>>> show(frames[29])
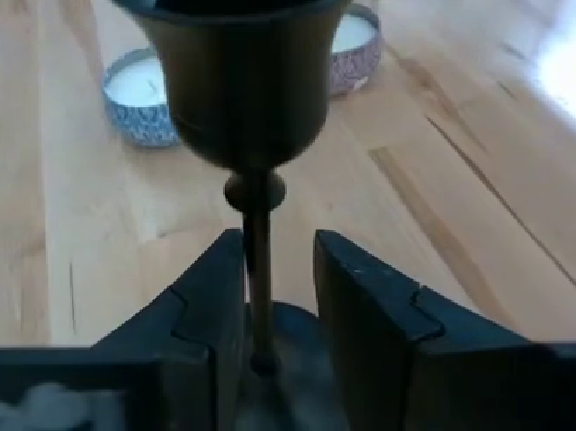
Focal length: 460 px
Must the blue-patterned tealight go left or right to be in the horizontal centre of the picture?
right
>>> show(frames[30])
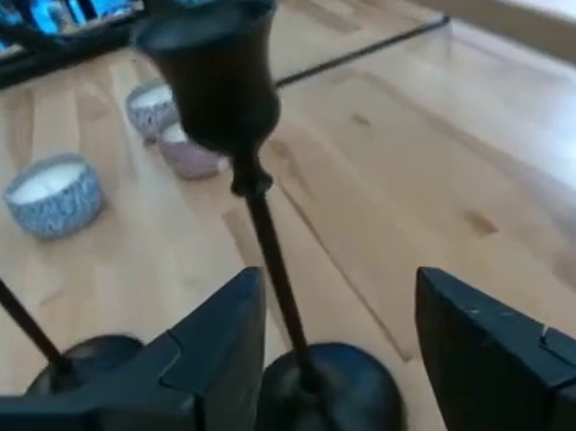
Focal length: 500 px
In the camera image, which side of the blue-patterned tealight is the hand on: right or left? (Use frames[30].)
right
